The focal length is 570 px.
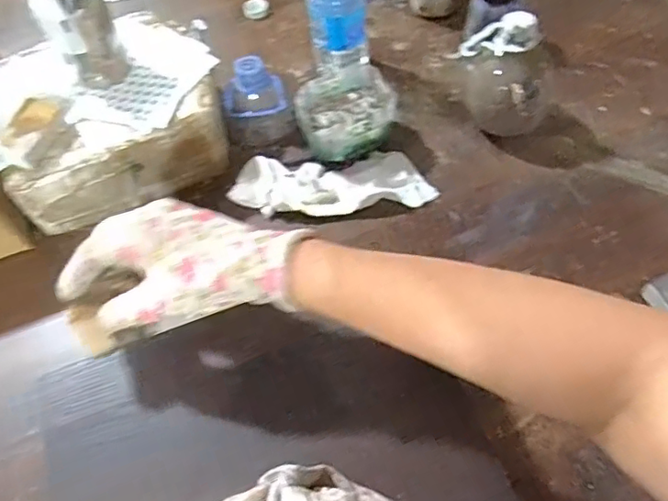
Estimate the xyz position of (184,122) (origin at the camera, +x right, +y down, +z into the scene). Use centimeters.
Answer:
(-15.2, -13.1, 58.2)

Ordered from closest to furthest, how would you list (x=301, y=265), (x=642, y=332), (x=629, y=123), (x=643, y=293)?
(x=642, y=332)
(x=301, y=265)
(x=643, y=293)
(x=629, y=123)

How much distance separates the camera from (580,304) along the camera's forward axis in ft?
0.99

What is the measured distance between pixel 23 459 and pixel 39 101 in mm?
344

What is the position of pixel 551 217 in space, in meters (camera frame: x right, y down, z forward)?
(0.234, -0.035, 0.615)

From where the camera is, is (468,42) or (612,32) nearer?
(468,42)

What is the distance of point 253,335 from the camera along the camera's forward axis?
42.3 cm

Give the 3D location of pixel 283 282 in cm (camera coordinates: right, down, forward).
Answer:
(-2.9, 1.8, 32.8)

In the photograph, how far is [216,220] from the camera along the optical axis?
35.8 cm

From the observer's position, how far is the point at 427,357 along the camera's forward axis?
335 millimetres

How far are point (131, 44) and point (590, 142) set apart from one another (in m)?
0.53

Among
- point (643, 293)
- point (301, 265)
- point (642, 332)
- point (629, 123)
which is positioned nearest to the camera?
point (642, 332)

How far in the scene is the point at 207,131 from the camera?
598 millimetres

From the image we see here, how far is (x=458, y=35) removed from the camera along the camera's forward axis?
2.523ft

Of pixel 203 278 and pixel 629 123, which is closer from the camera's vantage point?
pixel 203 278

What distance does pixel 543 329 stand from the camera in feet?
0.96

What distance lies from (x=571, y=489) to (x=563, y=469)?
1.7cm

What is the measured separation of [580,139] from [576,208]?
3.50 inches

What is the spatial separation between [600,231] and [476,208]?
0.427 ft

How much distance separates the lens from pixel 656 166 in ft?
2.14

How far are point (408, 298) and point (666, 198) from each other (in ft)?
1.45

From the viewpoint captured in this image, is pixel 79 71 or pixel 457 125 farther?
pixel 457 125

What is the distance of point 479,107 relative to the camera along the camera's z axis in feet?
2.12
